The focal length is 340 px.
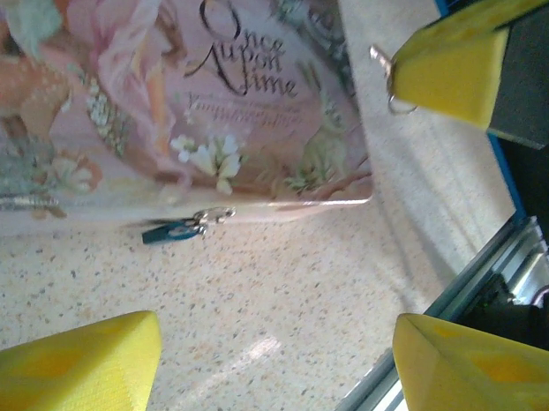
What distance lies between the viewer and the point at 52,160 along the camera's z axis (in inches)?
5.10

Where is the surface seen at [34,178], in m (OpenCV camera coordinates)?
(-0.089, -0.010, 0.125)

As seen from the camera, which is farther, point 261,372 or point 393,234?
point 393,234

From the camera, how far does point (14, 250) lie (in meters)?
0.18

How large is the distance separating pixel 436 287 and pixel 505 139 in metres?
0.38

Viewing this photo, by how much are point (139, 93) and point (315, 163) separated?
0.11m

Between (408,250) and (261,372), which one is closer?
(261,372)

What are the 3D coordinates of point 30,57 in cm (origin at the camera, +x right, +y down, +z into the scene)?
(-9.6, -5.8, 13.2)

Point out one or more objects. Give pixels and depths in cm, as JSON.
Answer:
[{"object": "tin", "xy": [166, 99], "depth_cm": 16.4}]

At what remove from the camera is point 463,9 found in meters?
0.16

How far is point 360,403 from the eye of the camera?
0.993ft

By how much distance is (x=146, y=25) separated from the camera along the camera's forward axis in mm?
166

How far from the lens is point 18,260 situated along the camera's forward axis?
0.18 metres

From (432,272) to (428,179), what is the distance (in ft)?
0.40

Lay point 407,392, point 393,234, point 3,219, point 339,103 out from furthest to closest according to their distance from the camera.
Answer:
point 393,234 > point 339,103 > point 3,219 > point 407,392

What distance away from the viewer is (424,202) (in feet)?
1.41

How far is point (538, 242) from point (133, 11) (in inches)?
28.66

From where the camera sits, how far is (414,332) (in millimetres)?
81
